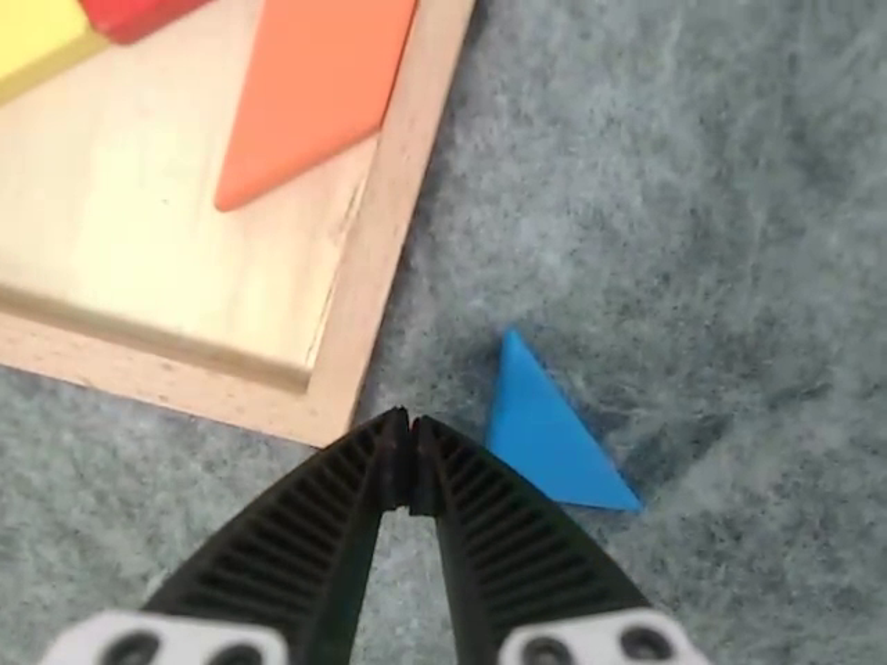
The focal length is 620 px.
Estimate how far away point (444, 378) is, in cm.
13.3
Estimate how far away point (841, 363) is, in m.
0.137
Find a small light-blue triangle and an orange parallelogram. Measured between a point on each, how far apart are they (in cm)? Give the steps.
Small light-blue triangle: at (537, 435), depth ≈ 12.8 cm
Orange parallelogram: at (322, 72), depth ≈ 11.2 cm
Difference in the image plane ≈ 7.9 cm
Depth difference = 12.8 − 11.2 = 1.6 cm
Straight-line distance = √(difference in the image plane² + depth difference²) = √(7.9² + 1.6²) = 8.1 cm
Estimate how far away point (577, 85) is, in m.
0.126
